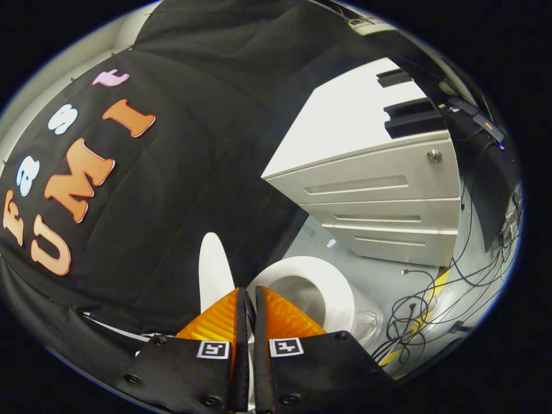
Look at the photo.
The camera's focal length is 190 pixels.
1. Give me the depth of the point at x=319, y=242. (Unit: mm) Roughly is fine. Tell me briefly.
Somewhere near 1179 mm.
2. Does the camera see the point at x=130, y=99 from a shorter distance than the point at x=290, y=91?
Yes
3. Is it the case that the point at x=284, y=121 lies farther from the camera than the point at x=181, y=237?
Yes
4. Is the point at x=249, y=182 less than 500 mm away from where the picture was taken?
No
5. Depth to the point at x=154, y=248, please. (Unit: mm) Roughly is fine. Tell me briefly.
Close to 872 mm.
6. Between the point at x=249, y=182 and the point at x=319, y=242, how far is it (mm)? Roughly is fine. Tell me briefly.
About 637 mm.
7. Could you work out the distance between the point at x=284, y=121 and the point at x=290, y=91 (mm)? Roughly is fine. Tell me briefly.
Looks like 299 mm.
